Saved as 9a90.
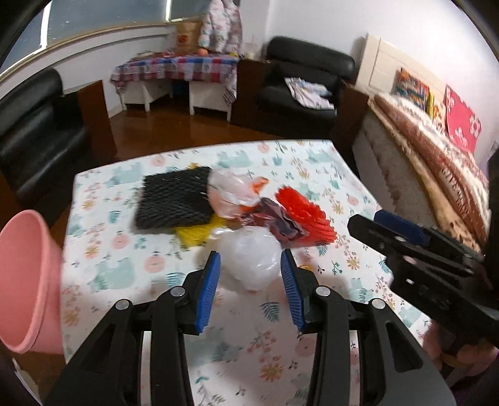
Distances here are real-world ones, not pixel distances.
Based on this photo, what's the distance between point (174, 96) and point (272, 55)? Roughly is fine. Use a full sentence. A string stretched from point (174, 96) to point (272, 55) would measure 117 cm.
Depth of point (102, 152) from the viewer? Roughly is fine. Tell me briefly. From the lens, point (102, 152) is about 89 cm away.
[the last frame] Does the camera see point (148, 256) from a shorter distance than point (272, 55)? yes
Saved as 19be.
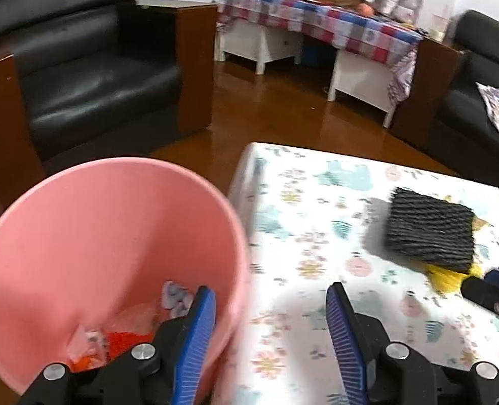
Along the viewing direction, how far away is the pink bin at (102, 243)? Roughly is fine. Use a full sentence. As far as I can tell, the pink bin at (102, 243) is 32 cm from the camera.
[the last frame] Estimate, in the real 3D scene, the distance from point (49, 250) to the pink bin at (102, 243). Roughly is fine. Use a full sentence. From point (49, 250) to the pink bin at (102, 243) it is 6 cm.
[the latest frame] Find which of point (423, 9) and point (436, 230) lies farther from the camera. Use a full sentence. Depth comparison of point (423, 9) and point (436, 230): the farther is point (423, 9).
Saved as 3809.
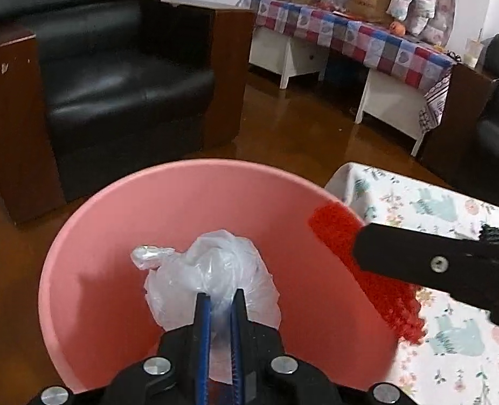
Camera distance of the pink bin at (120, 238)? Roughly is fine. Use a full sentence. The scene depth at the pink bin at (120, 238) is 25 cm.
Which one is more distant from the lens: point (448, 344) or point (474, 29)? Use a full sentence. Between point (474, 29) and point (448, 344), the one that lies farther from the camera is point (474, 29).
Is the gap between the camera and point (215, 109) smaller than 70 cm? no
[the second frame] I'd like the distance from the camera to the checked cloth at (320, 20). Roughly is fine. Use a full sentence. Looking through the camera, the checked cloth at (320, 20) is about 141 cm away.
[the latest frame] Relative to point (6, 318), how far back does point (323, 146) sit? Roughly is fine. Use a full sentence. The offset in depth of point (323, 146) relative to point (6, 318) is 85 cm.
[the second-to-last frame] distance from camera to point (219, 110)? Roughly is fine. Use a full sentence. Relative to the camera, point (219, 110) sits at a depth of 149 cm.
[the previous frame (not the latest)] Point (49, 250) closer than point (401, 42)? yes
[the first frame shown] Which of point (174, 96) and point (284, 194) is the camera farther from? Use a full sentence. Of point (174, 96) and point (284, 194), the camera is farther from point (174, 96).
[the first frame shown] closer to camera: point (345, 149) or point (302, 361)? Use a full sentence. Between point (345, 149) and point (302, 361), the lens is nearest to point (302, 361).
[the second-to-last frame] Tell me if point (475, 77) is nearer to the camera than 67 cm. no
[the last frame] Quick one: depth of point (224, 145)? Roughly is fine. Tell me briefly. The distance from the camera to point (224, 145) is 133 cm.
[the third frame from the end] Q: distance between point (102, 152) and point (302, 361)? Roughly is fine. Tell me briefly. Going straight from point (102, 152) to point (302, 361) covers 130 cm.
